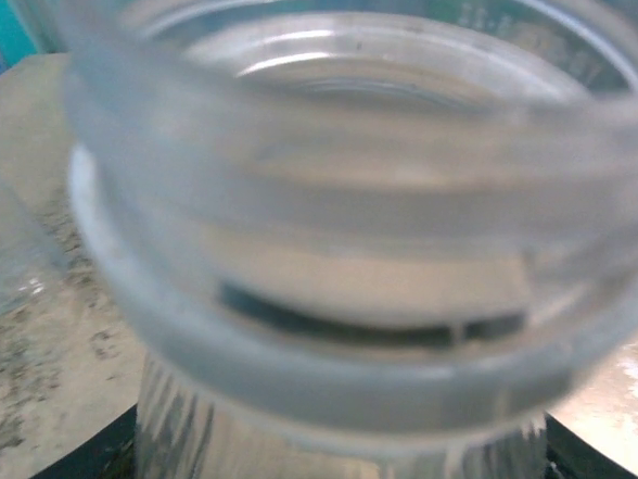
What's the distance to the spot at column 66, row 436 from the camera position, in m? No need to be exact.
0.22 metres
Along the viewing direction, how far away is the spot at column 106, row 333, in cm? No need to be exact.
26 centimetres
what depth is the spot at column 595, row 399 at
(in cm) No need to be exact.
19 centimetres
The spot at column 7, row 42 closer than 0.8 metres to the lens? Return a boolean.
true
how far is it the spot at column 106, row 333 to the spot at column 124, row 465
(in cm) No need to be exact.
22 centimetres
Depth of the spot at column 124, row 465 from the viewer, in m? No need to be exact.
0.06 metres
